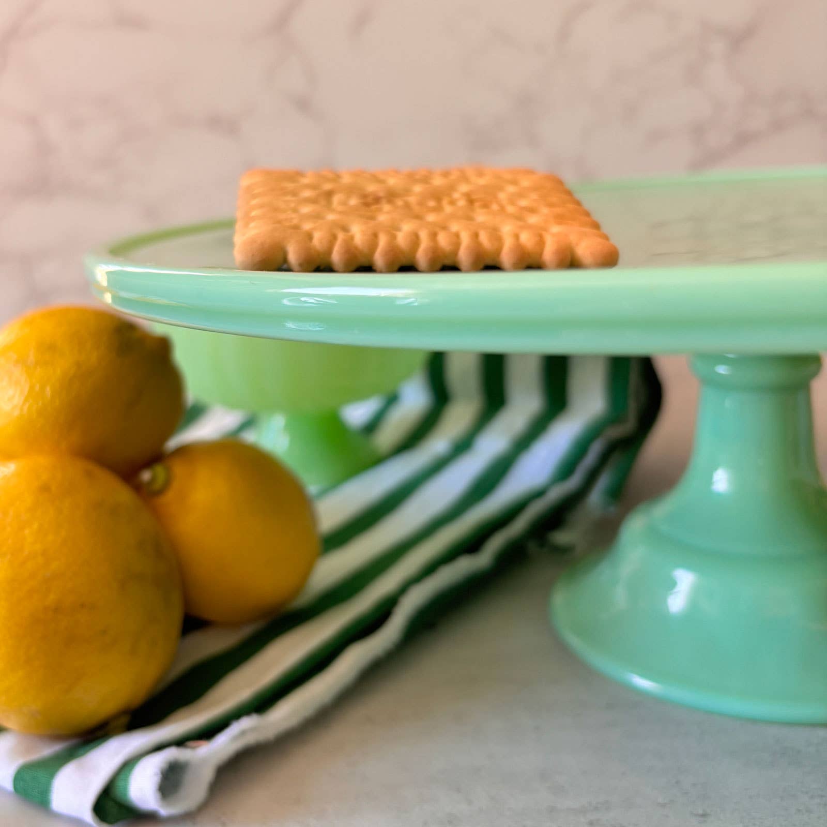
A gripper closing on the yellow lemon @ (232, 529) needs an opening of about 5.8 centimeters.
